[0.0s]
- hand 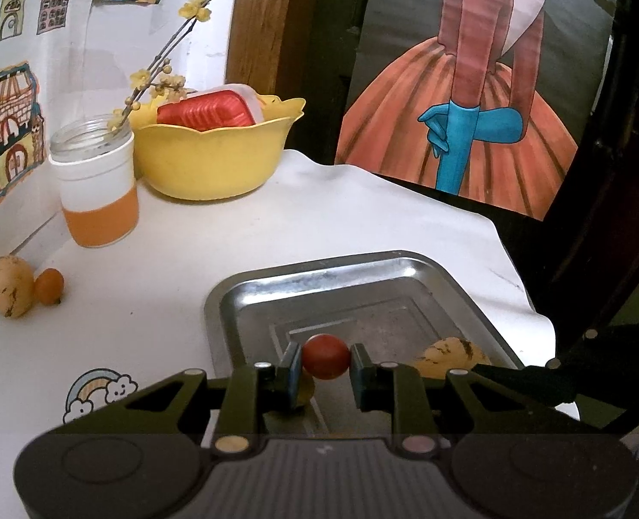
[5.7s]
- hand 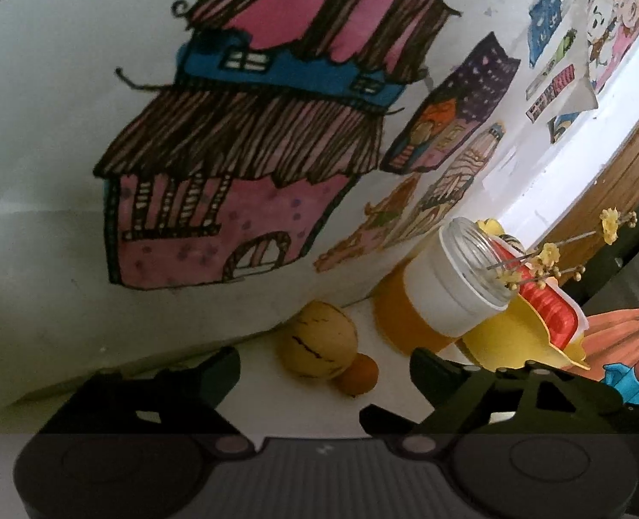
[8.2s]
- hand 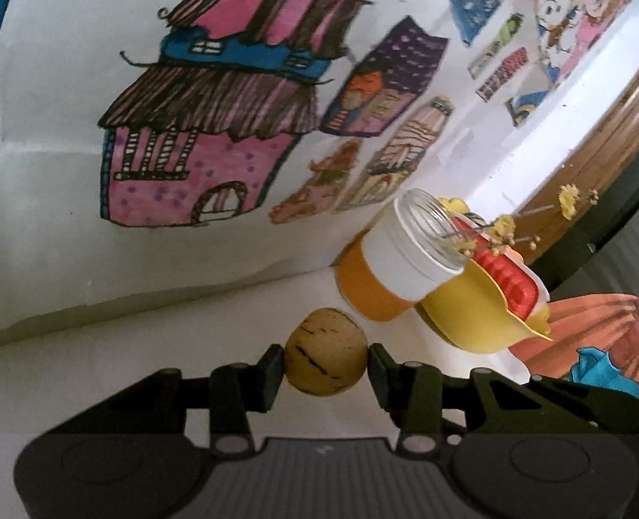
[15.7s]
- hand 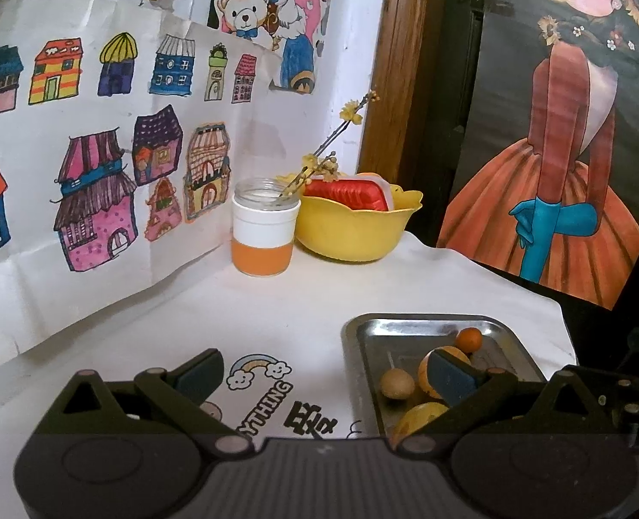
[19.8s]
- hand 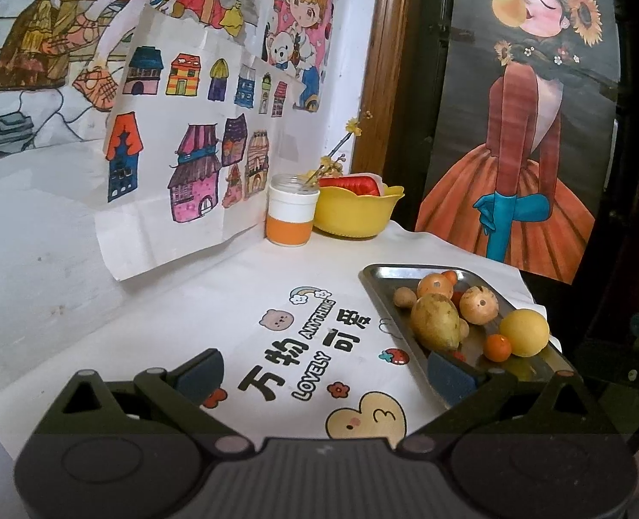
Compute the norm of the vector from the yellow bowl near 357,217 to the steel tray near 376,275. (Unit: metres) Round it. 0.14m.
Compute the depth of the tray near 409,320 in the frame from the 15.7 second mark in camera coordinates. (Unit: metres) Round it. 0.34m.
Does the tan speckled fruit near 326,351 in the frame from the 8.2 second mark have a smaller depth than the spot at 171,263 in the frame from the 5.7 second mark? No.
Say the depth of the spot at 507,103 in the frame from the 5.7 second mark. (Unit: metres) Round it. 0.12m.
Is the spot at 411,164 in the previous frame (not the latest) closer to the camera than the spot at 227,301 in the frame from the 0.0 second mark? No.
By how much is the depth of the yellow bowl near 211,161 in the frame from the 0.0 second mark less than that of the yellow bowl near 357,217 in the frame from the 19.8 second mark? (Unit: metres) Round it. 0.29m.
